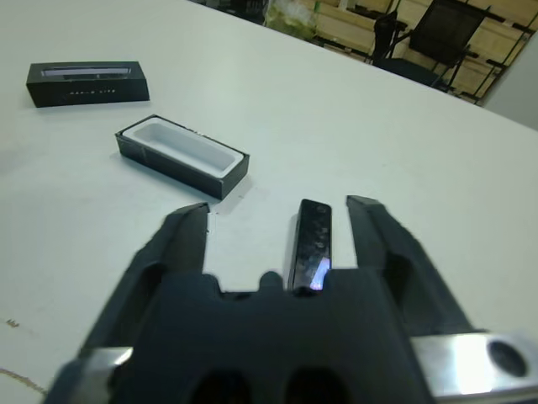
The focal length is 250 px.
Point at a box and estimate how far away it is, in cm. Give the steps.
Location: (163, 153)
Edges: (124, 129), (240, 179)
Apparent size = √((240 − 124)² + (179 − 129)²) = 126 px
Real size ≈ 11.1 cm
Depth = focal length × real size / apparent size = 250 × 11.1 / 126 = 22.0 cm
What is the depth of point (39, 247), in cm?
15.7
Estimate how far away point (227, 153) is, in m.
0.226
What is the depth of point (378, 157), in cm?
31.7
